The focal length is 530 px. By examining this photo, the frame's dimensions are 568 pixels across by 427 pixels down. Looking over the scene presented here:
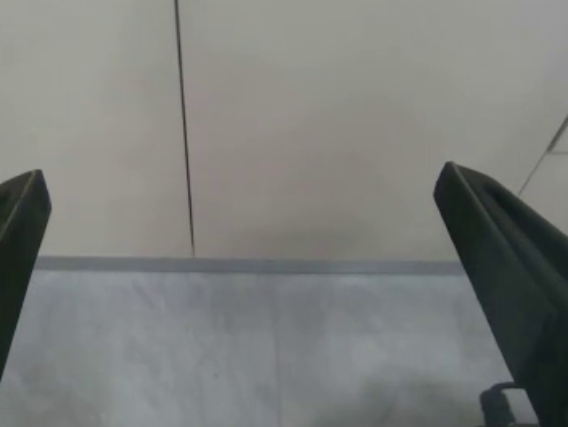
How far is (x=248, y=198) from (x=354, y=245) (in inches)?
6.82

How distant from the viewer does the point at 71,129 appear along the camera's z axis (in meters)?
0.529

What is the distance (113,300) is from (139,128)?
13.07 inches

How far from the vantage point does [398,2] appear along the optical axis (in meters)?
0.468

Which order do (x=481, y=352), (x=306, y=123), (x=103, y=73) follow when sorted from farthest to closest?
(x=481, y=352), (x=306, y=123), (x=103, y=73)

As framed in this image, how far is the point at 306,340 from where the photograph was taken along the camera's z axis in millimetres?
770

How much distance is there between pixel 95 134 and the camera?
21.22 inches

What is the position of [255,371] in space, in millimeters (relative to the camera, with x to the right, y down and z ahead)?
(-42, 216, 729)

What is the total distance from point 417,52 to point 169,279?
1.604 feet

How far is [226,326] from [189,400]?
12.0cm

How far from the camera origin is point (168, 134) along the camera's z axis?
0.551 meters

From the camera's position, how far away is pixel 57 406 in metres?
0.657

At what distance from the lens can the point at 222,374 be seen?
720mm

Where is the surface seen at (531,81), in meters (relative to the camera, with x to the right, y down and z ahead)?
(0.238, -0.129, 0.551)

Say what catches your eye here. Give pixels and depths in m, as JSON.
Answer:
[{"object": "grey floor", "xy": [224, 355], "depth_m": 0.737}]

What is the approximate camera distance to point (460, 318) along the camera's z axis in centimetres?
83.0

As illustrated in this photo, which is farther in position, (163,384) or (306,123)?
(163,384)

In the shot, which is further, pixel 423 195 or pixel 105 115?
pixel 423 195
